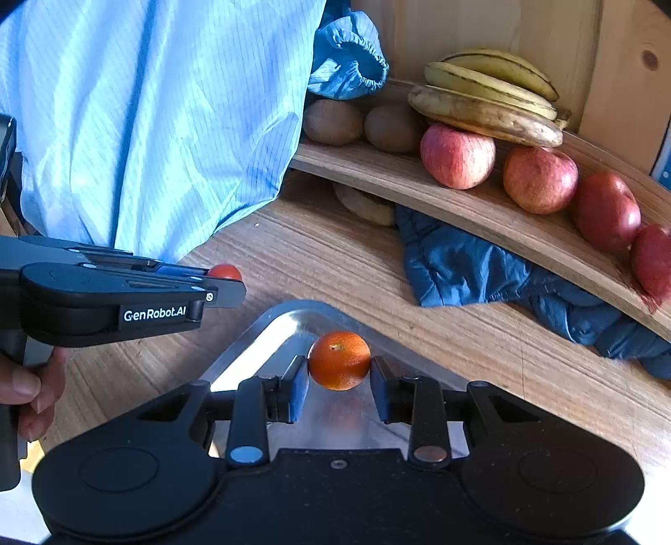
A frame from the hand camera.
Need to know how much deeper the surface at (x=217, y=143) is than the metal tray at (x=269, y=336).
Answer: 39 millimeters
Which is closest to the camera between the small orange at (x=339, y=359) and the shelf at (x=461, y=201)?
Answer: the small orange
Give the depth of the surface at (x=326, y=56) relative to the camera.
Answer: 251 millimeters
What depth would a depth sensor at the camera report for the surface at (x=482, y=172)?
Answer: 223 millimeters
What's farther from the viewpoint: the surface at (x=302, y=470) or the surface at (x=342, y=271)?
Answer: the surface at (x=342, y=271)
